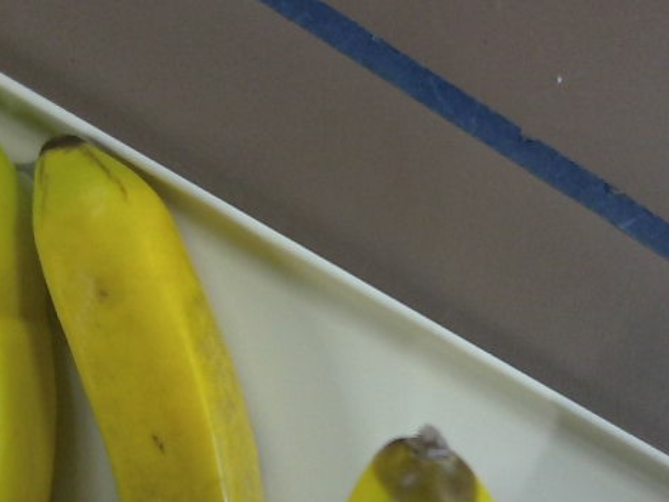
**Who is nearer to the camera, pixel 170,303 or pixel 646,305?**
pixel 170,303

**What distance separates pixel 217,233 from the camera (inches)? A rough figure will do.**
8 inches

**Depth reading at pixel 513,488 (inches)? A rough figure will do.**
8 inches

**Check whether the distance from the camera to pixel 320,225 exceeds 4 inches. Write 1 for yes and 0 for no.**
1

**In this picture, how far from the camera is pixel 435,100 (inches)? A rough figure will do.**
8 inches

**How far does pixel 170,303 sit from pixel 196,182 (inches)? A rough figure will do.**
2 inches

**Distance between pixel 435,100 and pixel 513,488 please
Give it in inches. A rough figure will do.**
5 inches

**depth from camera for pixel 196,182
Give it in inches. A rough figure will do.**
8 inches

